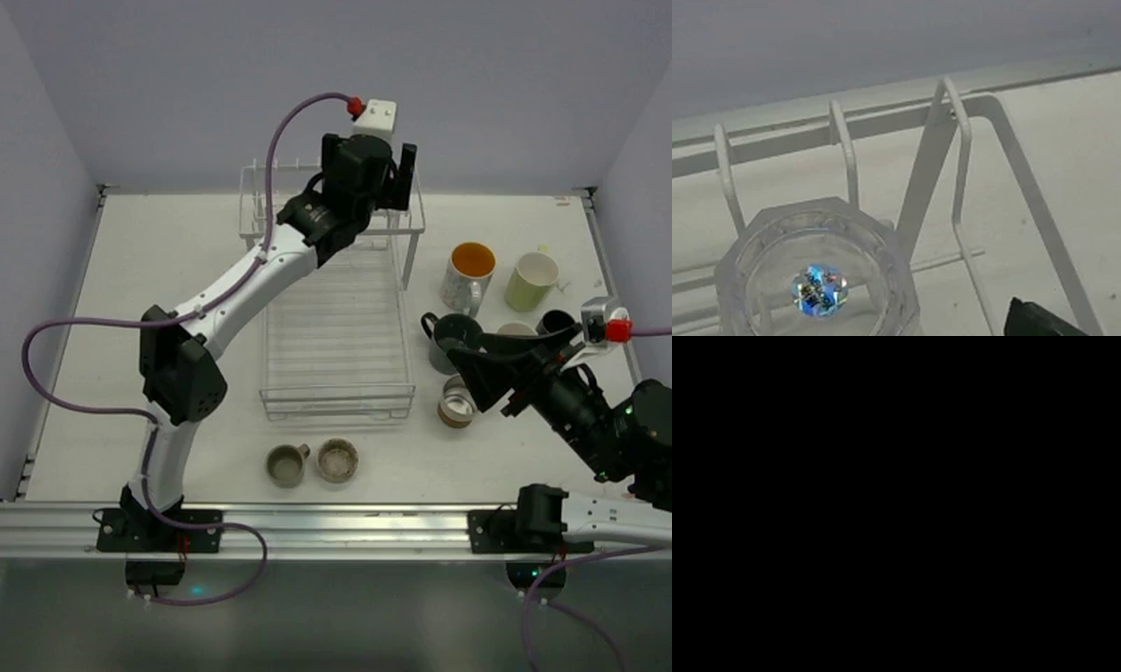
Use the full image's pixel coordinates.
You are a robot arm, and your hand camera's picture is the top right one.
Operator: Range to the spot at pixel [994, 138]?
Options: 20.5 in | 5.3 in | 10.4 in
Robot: 20.5 in
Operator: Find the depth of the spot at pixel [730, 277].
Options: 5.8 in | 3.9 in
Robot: 5.8 in
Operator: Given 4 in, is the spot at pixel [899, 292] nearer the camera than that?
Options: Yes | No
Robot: No
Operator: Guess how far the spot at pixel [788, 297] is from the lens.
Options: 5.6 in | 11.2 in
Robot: 5.6 in
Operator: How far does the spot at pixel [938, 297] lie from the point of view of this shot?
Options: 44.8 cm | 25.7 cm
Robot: 44.8 cm
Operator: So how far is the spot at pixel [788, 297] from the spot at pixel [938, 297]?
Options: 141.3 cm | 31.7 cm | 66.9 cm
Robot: 31.7 cm
